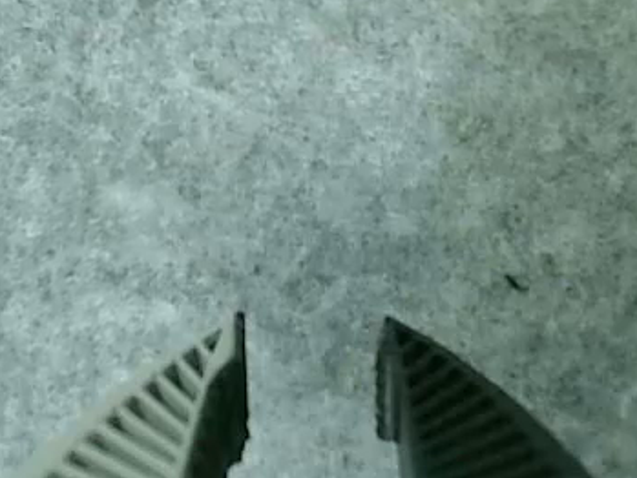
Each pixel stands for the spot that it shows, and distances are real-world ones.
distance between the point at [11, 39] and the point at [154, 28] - 1 in
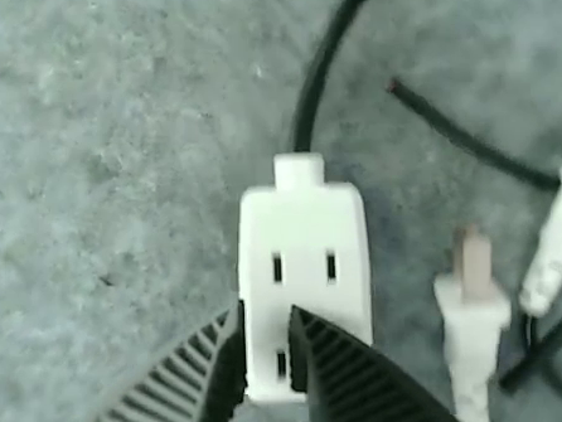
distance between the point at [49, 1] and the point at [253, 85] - 2 in
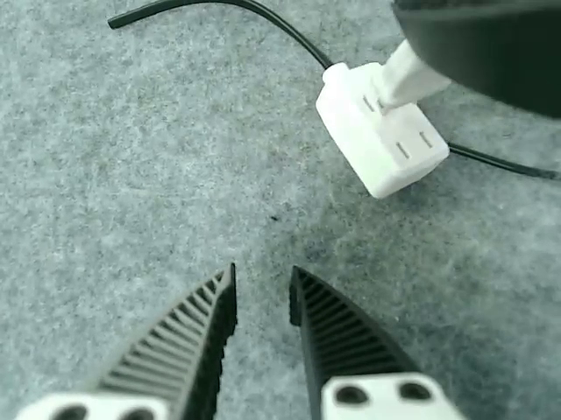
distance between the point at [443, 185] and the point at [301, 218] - 2 in
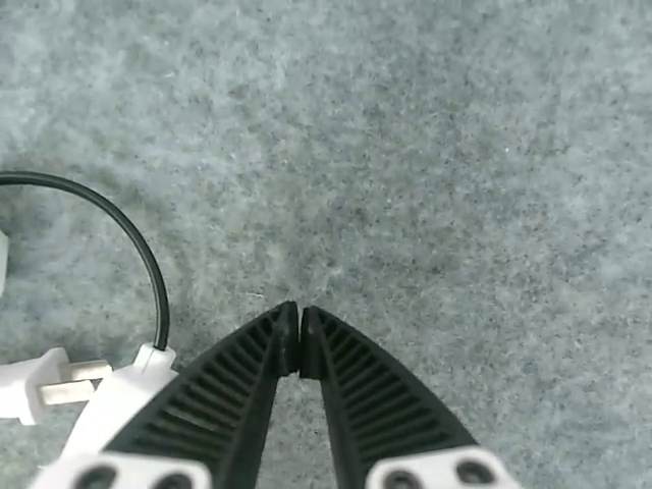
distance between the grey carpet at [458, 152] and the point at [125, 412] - 5 in
